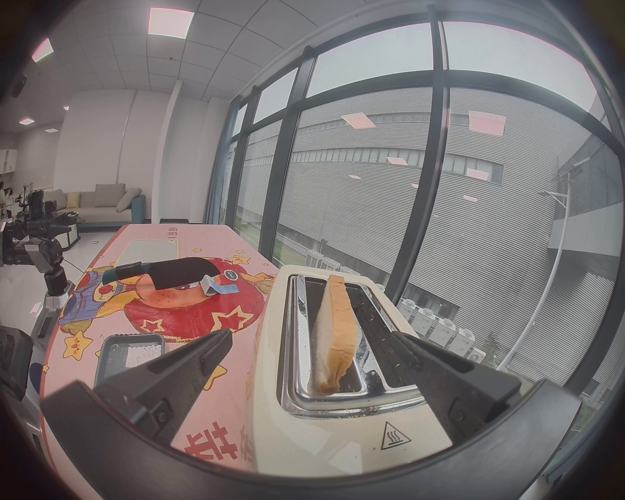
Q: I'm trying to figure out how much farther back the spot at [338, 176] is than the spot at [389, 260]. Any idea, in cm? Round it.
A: 27 cm
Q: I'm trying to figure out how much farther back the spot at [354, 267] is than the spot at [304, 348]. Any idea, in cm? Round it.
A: 111 cm
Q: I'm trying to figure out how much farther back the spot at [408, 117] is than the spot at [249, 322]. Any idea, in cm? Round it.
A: 52 cm
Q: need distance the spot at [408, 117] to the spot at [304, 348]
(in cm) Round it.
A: 133 cm
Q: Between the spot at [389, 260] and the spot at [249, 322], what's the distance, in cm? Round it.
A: 94 cm
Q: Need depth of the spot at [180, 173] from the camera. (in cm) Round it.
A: 280 cm
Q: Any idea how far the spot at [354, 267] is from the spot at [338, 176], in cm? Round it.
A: 73 cm
